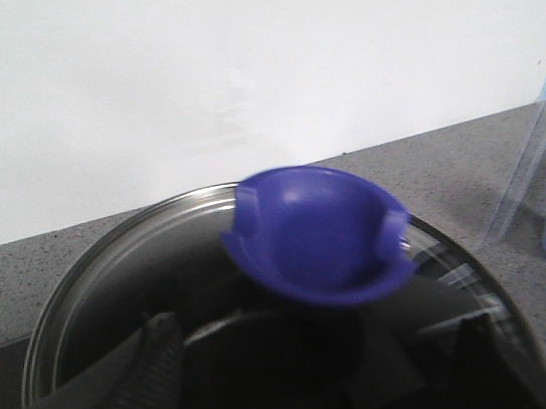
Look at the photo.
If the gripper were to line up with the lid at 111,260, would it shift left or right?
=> left
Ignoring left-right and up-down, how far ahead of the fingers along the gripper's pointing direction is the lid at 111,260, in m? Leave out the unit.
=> 0.08
